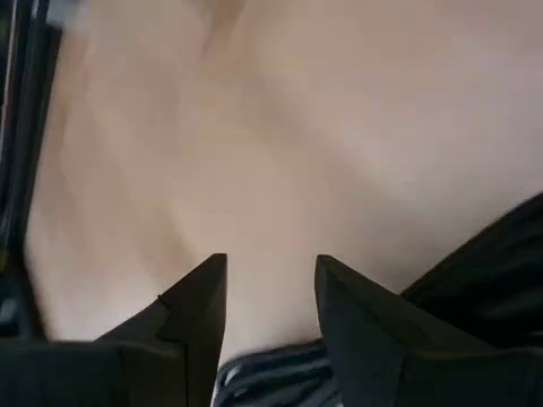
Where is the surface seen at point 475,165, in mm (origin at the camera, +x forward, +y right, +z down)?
(101, 53, -10)

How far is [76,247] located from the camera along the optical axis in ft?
1.08

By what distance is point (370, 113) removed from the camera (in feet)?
0.39

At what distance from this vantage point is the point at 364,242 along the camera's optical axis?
125 mm

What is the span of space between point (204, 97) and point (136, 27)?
8.9cm

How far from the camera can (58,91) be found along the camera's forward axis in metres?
0.34

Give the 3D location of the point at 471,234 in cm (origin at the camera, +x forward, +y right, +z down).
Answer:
(10.3, 5.3, 0.8)

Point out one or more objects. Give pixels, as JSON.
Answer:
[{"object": "coiled black USB-C cable", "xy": [536, 254]}]

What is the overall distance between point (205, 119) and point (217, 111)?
1.1cm

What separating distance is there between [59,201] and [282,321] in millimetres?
310

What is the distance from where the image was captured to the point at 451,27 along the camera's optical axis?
102mm

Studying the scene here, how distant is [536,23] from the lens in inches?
3.55

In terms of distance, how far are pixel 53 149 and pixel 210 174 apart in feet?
0.90

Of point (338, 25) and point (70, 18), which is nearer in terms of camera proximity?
point (338, 25)

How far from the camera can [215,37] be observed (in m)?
0.17

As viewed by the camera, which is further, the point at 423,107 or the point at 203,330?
the point at 423,107

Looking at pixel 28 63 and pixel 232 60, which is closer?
pixel 232 60

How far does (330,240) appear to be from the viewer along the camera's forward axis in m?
0.13
